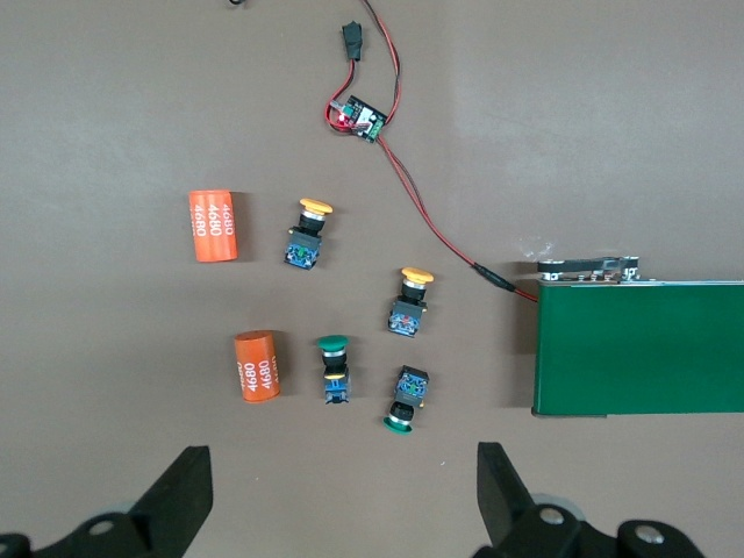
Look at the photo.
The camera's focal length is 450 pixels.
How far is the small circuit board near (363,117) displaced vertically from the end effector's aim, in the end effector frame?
8.7 in up

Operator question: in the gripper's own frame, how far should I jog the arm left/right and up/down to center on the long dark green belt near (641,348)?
11.8 in to the right, 1.4 in down

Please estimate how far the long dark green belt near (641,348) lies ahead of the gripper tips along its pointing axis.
12.8 in

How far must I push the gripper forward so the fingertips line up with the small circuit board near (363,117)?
14.6 in

